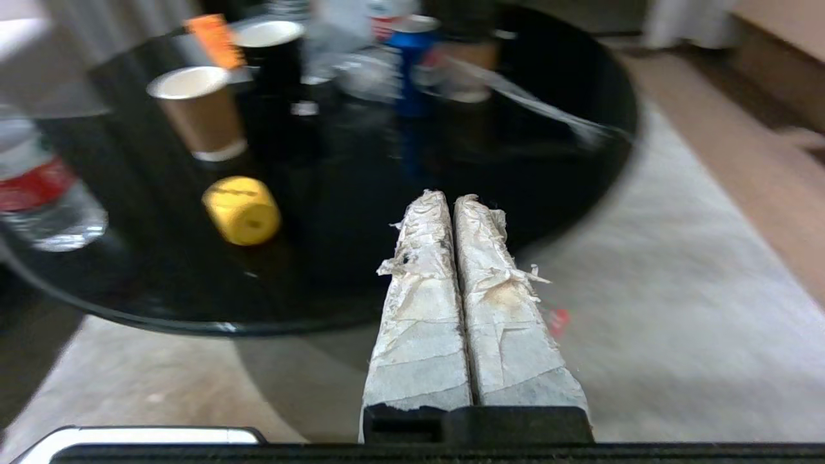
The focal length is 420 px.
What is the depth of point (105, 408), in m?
0.753
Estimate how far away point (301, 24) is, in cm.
59.2
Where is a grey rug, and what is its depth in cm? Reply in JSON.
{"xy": [694, 339], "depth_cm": 77.7}
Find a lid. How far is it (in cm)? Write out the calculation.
Position in the image: (419, 23)
Edge pixels: (394, 24), (439, 24)
Apparent size = 439 - 394 = 45 px
Real size ≈ 5.5 cm
Depth = focal length * real size / apparent size = 420 * 5.5 / 45 = 51.3 cm
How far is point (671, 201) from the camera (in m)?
1.045
